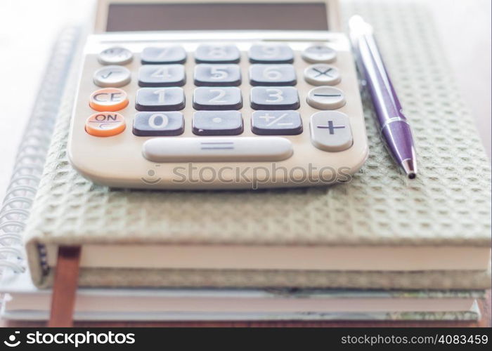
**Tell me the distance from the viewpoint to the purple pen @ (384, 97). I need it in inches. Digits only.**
14.3

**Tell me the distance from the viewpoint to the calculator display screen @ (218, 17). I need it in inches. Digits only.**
15.5

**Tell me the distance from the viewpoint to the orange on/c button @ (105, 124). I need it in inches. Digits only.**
13.3

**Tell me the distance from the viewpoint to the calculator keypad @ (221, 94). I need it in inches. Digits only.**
13.7

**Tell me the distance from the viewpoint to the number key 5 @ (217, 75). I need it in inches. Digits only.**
14.1

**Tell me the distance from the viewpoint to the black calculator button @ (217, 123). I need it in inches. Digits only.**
13.3

